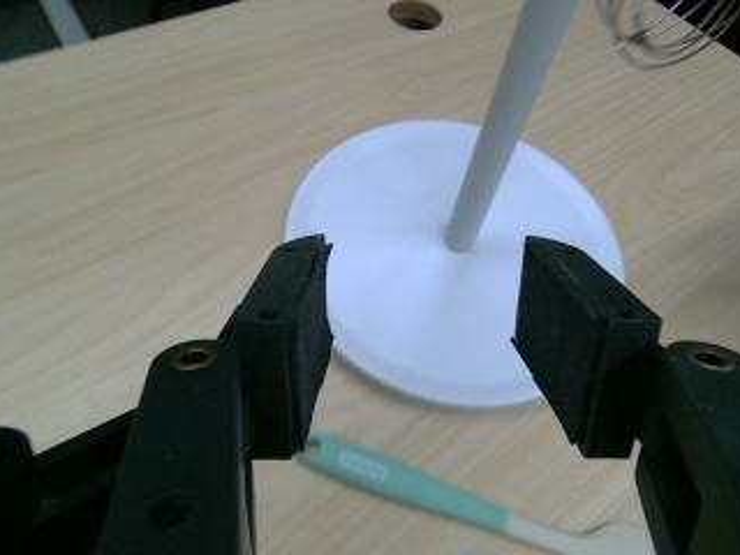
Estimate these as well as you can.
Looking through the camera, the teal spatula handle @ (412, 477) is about 234 mm away.
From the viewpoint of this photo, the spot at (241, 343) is 77 mm away.
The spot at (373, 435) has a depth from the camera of 251 mm.
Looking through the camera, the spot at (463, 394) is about 254 mm away.
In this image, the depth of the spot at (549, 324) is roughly 95 mm.
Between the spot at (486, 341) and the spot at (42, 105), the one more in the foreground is the spot at (486, 341).
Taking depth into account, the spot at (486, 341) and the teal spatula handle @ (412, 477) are 83 mm apart.
